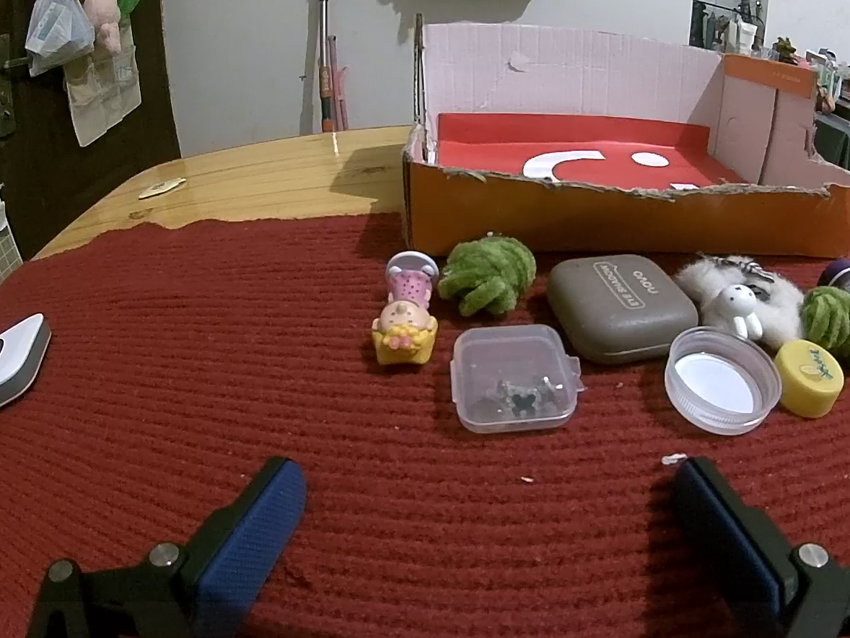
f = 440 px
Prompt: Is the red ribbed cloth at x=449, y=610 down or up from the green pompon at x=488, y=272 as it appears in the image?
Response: down

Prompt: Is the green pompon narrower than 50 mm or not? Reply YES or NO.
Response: YES

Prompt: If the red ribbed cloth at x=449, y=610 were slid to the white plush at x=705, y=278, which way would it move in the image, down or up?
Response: up

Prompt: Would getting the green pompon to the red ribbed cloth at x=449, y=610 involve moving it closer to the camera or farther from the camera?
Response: closer

